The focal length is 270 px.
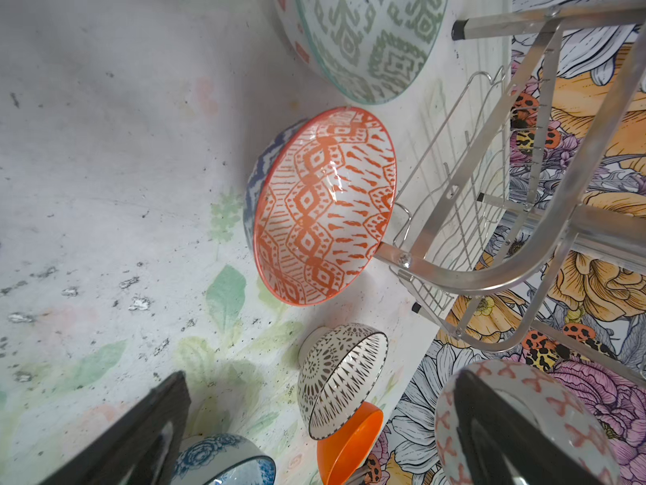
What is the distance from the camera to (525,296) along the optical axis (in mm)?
683

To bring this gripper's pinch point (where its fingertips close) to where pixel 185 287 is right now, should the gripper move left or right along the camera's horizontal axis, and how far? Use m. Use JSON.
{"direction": "left", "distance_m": 0.089}

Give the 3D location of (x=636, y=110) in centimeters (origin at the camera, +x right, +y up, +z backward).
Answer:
(43.6, 17.2, -37.3)

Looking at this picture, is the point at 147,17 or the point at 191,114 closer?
the point at 147,17

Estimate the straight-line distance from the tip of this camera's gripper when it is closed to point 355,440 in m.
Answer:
0.39

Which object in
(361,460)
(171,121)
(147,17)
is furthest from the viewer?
(361,460)

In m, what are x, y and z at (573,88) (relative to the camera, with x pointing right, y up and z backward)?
(0.371, 0.212, -0.395)

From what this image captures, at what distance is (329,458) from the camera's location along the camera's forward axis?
13.50 inches

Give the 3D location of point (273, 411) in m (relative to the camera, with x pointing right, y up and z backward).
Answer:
(-0.055, -0.174, -0.307)

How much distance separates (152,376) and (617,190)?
0.76 meters

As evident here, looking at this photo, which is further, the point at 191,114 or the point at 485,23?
the point at 485,23

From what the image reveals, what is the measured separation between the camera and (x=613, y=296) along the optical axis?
0.60m

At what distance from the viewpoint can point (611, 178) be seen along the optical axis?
48.8 cm

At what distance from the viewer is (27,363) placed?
13.7 centimetres

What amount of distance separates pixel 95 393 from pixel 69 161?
13.0 cm

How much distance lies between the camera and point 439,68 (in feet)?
0.91

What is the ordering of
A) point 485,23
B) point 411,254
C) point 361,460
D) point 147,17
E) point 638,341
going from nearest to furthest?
point 147,17 < point 411,254 < point 485,23 < point 361,460 < point 638,341

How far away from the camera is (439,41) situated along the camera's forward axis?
26.1cm

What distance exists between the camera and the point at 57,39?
0.10 m

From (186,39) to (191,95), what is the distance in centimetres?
2.4

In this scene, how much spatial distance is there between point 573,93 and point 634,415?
576 mm

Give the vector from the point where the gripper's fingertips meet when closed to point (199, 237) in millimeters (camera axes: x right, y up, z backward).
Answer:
(-77, 51, -76)

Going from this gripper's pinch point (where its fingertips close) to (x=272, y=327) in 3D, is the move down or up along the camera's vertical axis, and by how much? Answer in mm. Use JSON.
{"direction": "down", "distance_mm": 25}

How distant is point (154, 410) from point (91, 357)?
11.7 cm

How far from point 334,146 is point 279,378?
22.6 cm

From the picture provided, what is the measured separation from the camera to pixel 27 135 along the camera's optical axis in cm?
10.7
